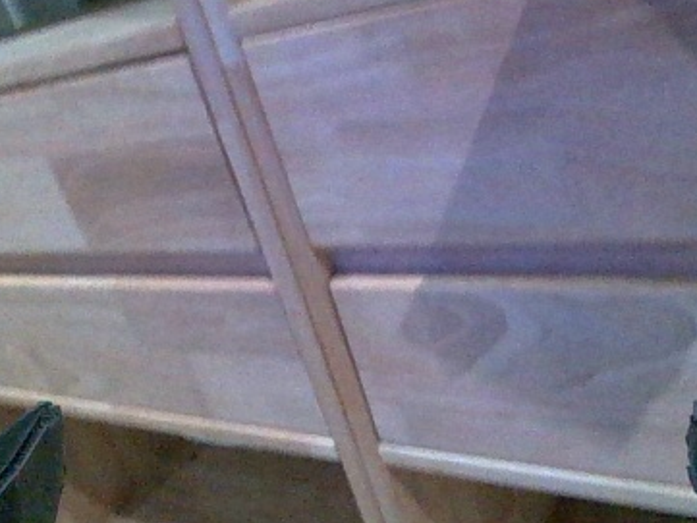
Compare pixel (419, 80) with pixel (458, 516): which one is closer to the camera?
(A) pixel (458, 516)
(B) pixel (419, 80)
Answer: (B) pixel (419, 80)
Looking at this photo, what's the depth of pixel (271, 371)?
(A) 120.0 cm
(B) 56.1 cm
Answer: (B) 56.1 cm
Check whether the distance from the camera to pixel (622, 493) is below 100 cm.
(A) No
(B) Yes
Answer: (B) Yes
